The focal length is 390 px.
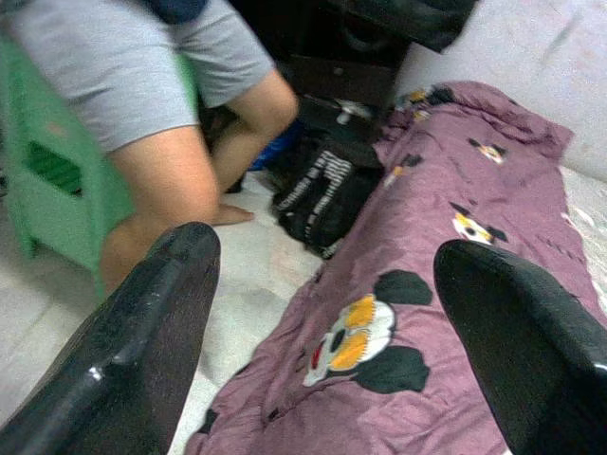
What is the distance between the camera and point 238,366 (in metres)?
0.902

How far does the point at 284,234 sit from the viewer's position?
1.264 metres

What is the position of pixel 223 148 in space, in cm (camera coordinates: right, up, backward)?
(-20.7, 20.2, -97.0)

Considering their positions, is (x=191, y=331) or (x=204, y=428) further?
(x=204, y=428)

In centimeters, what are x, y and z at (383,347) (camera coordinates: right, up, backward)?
(10.3, -15.7, -51.3)

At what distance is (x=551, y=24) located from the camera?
114.4 centimetres

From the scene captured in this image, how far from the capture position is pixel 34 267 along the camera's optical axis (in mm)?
934

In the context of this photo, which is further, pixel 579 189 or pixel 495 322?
pixel 579 189

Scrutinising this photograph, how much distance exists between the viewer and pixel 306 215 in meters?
1.154

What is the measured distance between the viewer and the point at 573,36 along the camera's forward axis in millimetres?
1146

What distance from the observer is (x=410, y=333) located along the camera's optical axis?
523mm

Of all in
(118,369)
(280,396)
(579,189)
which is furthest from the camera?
(579,189)

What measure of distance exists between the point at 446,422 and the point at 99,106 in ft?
1.948

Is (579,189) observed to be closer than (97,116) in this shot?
No

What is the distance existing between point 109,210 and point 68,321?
0.919 ft

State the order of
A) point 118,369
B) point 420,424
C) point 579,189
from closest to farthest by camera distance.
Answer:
point 118,369 < point 420,424 < point 579,189

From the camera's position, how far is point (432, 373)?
47.8cm

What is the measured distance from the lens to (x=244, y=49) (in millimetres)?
811

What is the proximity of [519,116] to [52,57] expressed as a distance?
1.243 m

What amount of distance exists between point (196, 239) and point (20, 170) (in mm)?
927

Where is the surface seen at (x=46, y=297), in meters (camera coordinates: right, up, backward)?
(-0.596, -0.156, -0.891)

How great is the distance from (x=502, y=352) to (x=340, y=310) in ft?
2.013

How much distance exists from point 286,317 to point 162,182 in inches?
22.03
